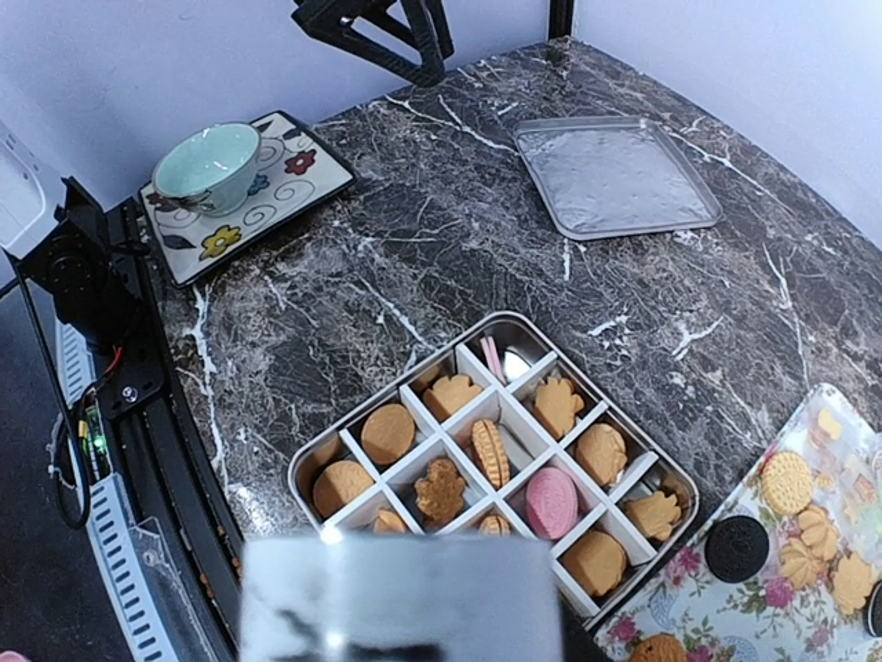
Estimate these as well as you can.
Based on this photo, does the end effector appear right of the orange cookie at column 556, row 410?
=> No.
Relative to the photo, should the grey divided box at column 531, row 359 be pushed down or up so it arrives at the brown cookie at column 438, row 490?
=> Down.
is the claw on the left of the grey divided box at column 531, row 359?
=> Yes.
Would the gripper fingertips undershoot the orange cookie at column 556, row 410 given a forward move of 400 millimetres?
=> No.
